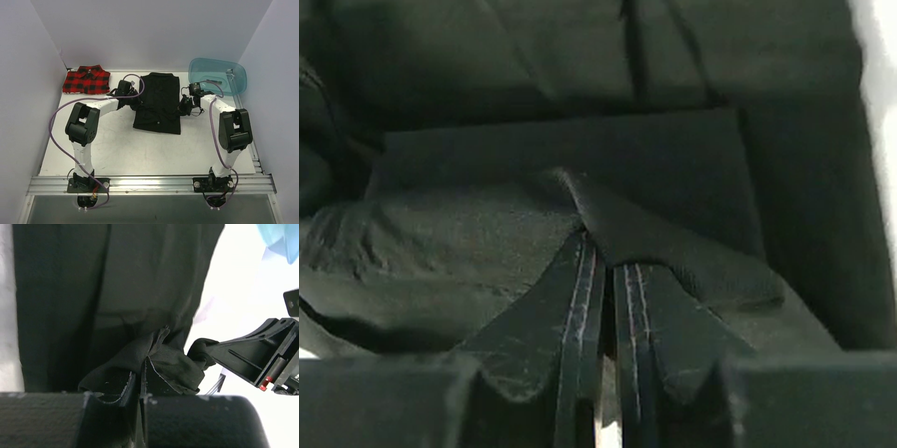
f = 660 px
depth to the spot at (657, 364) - 3.0 inches
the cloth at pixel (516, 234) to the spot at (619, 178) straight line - 1.3 inches
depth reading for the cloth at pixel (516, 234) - 6.5 inches
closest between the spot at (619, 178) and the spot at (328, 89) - the spot at (619, 178)
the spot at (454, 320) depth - 7.4 inches
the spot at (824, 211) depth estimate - 6.9 inches
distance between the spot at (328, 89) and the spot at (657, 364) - 8.2 inches
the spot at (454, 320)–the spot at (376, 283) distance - 0.9 inches
